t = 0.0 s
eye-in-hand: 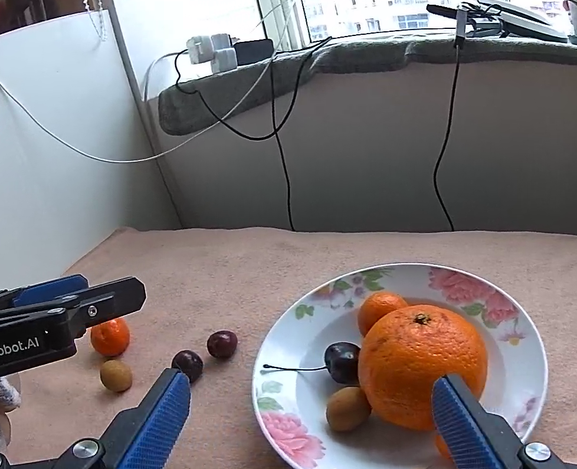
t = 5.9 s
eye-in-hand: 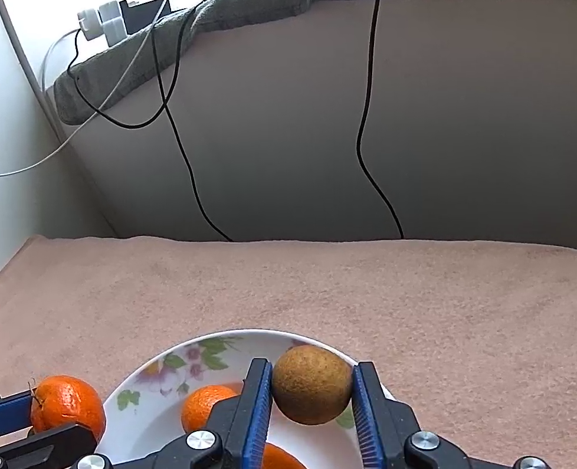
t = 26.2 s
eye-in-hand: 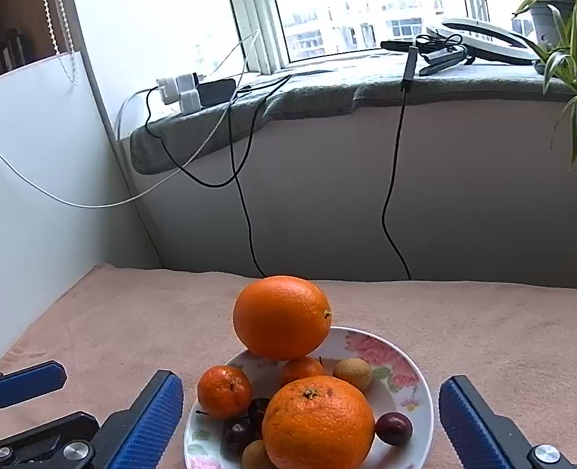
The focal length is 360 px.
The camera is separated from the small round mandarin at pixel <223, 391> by 24 centimetres.
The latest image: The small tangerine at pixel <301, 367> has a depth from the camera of 26 centimetres.
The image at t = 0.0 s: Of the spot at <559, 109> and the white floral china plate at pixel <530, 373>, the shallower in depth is the white floral china plate at pixel <530, 373>.
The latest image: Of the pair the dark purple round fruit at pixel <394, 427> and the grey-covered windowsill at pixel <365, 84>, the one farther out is the grey-covered windowsill.
